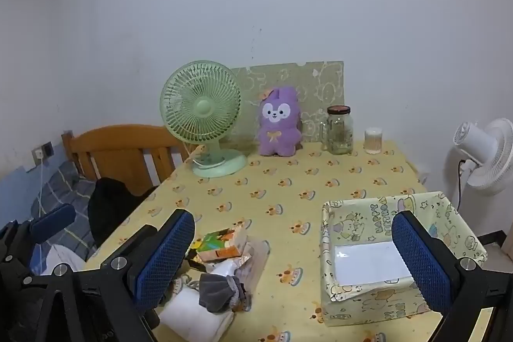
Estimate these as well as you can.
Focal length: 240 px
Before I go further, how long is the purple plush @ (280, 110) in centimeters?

22.2

